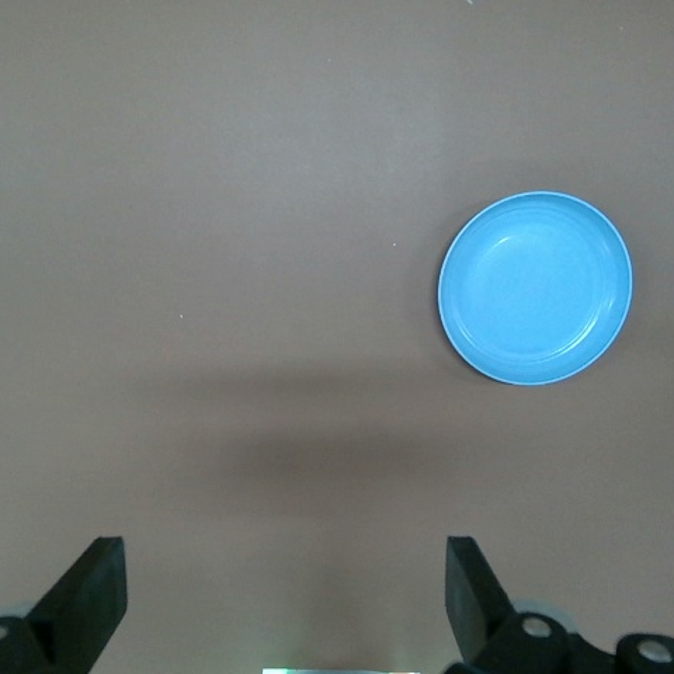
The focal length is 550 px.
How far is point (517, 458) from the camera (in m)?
0.61
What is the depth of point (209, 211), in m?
0.56
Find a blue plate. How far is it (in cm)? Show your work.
Pixel: (537, 270)
Opposite edges: (440, 287), (631, 287)
Span in pixels = 631 - 440 = 191 px
Physical span ≈ 19.3 cm
Depth = focal length · physical span / span in pixels = 550 · 19.3 / 191 = 55.6 cm
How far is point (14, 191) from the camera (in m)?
0.56
